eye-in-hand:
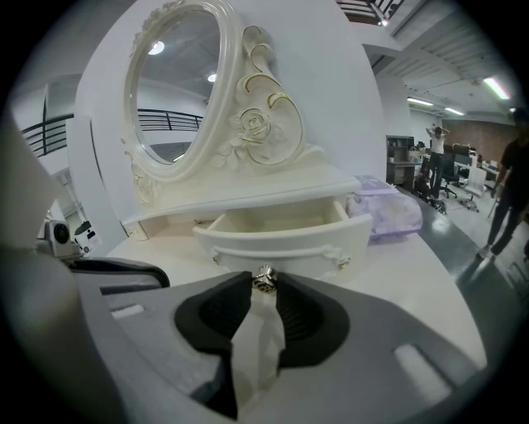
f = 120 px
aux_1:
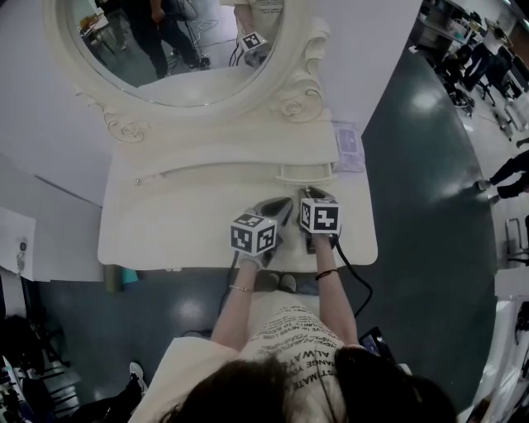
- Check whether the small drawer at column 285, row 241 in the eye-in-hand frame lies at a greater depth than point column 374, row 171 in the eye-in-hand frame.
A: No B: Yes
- A
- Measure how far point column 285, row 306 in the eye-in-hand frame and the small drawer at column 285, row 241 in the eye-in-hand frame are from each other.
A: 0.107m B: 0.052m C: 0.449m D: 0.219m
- B
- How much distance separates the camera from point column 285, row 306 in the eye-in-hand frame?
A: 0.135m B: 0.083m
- B
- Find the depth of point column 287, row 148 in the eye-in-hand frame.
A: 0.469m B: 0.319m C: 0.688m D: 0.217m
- D
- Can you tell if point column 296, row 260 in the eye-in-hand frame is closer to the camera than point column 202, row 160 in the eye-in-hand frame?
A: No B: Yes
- B
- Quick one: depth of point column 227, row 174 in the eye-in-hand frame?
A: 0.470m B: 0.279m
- B
